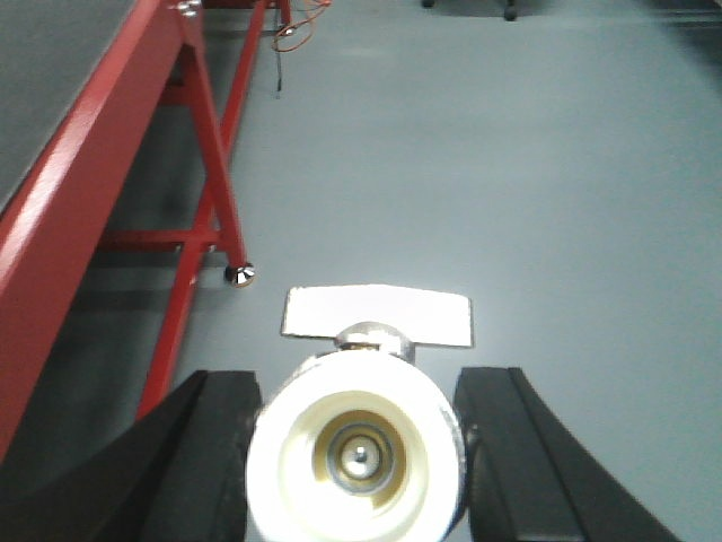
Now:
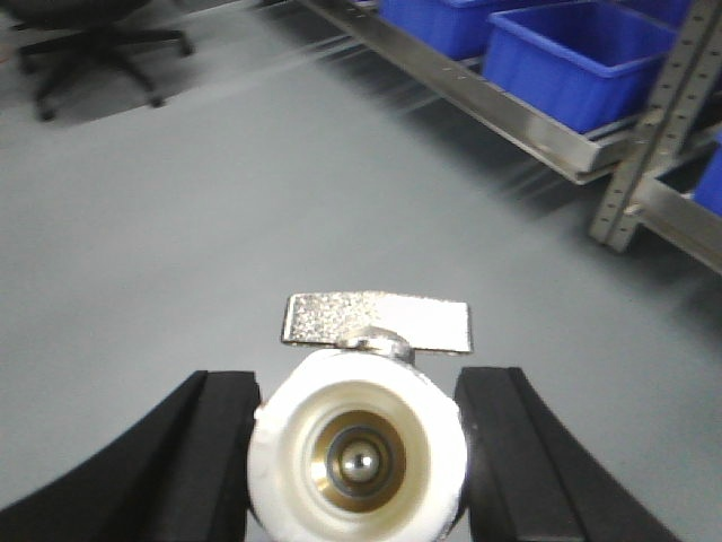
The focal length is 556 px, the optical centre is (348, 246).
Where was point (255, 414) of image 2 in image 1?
on the gripper
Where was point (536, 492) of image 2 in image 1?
on the gripper
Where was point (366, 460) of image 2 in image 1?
moved
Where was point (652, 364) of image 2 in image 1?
[689, 314]
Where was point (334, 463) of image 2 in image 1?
moved
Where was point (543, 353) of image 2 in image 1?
[584, 292]
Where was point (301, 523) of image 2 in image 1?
moved
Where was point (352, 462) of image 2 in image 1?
moved
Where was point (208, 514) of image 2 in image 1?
on the gripper
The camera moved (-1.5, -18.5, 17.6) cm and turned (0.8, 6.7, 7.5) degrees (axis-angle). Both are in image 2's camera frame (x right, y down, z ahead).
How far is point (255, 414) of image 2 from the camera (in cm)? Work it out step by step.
Same point in image 1: it moves with the camera, so can't triangulate
Depth: about 11.0 cm
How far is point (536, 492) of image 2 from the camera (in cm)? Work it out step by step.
Same point in image 1: it moves with the camera, so can't triangulate
Depth: about 8.5 cm
